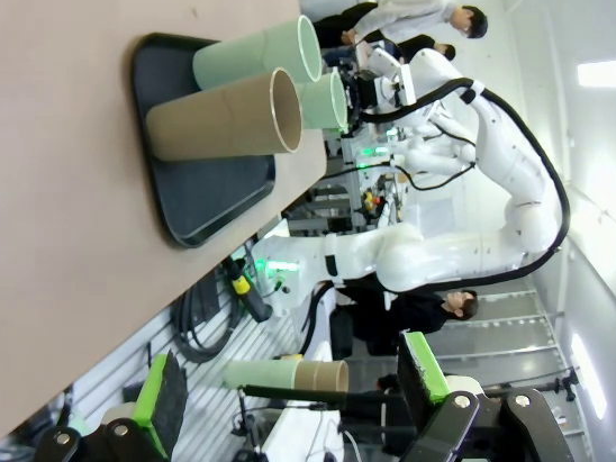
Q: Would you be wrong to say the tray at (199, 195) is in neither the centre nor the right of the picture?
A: no
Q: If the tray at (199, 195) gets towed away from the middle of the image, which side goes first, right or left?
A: left
